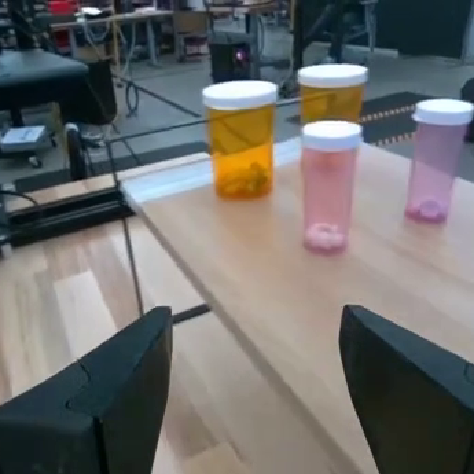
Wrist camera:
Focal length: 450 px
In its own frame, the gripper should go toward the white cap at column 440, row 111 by 3.9 inches to the right and 1.7 inches up.
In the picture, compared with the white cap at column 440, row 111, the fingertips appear lower.
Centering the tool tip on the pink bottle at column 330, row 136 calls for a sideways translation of 1.6 inches to the right.
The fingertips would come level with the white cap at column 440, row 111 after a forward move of 5.2 inches.
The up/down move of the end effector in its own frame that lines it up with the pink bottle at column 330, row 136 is 1.3 inches up.
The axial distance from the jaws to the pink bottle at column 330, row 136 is 4.3 inches.
